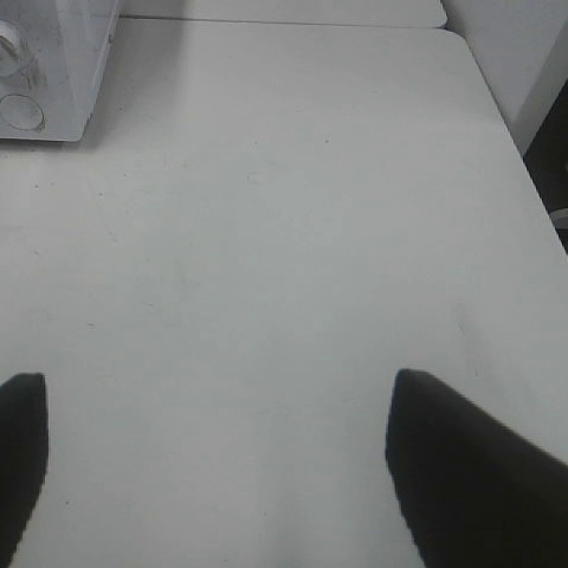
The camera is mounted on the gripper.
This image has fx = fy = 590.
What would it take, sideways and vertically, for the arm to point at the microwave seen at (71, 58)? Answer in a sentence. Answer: To face the microwave seen at (71, 58) head-on, the hand should translate 10.8 cm to the left and 5.4 cm up.
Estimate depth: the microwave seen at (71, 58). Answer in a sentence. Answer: Seen from the camera, the microwave seen at (71, 58) lies at a depth of 46.9 cm.
